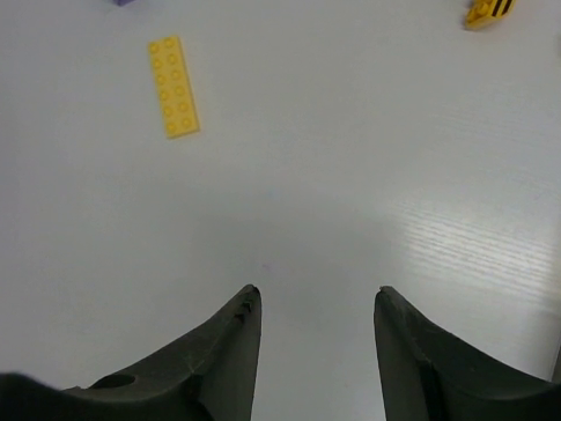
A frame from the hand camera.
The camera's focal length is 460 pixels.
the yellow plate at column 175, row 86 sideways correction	left 13.5 cm
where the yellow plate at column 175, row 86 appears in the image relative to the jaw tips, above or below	above
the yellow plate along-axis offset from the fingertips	30.5 cm
